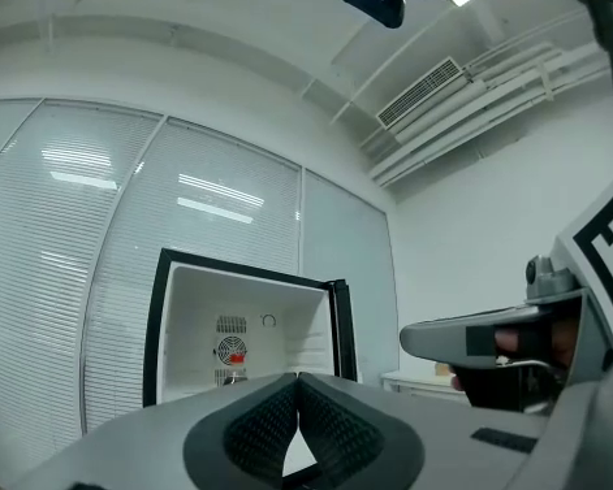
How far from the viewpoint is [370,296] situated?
1.531 meters

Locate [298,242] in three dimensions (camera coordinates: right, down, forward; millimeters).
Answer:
(-51, -18, 1298)

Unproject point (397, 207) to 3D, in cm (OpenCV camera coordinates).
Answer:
(112.1, -48.4, 233.5)

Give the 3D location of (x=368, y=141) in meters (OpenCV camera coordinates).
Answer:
(0.748, -1.263, 2.231)

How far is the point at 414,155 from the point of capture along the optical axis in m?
1.845

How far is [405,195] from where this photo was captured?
2.282m

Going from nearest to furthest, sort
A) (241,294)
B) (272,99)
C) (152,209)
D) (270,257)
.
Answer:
(241,294), (152,209), (270,257), (272,99)

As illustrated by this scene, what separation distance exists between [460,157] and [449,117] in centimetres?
57.4

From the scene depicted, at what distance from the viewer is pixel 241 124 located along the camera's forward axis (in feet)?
4.566

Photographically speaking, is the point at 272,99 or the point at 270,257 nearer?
the point at 270,257

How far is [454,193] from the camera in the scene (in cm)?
176.2

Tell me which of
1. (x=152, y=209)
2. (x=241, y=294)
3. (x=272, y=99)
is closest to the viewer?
(x=241, y=294)

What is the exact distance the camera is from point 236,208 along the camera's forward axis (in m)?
1.123

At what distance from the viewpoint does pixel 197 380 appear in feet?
1.200

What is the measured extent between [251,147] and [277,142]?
26.4cm

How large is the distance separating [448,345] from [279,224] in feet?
3.957

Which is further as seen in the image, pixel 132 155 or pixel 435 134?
pixel 435 134

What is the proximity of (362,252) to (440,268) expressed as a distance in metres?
0.823

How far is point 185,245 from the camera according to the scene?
2.896 ft

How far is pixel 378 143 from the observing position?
7.270 feet

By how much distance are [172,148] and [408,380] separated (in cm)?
219.5

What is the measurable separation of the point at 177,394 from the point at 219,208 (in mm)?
947

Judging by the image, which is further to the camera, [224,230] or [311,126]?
[311,126]
